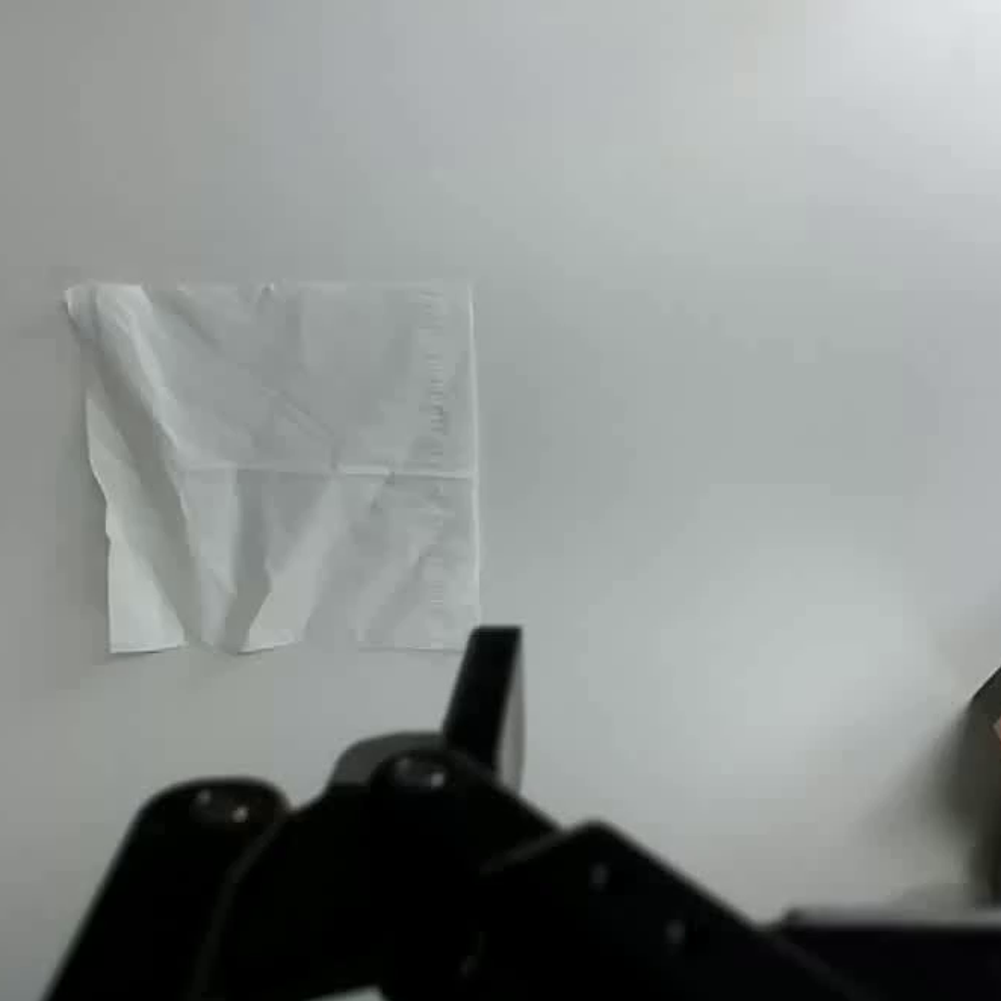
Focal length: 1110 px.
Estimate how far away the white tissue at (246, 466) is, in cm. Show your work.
True size ≈ 21.4 cm
Endpoints: (92, 469), (474, 463)
Size in pixels = √((474 − 92)² + (469 − 463)²) = 382 px
Depth = focal length × true size / size in pixels = 1110 × 21.4 / 382 = 62.2 cm
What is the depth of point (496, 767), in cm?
12.7
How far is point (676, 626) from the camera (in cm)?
63.7
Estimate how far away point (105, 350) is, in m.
0.599
